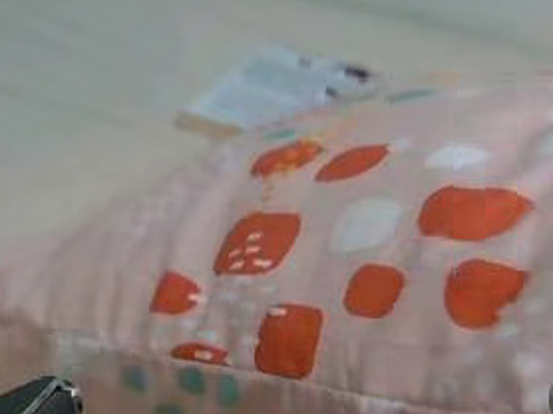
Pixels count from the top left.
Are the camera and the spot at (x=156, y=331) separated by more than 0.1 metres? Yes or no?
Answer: yes
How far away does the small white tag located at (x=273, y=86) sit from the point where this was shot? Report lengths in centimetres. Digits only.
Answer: 79.4
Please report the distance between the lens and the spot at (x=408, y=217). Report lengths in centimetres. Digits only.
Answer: 27.7
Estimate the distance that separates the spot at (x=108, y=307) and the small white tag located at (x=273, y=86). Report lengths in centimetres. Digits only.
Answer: 47.8
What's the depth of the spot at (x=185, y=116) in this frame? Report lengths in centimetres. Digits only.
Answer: 74.6
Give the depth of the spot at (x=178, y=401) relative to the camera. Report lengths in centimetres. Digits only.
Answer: 31.2
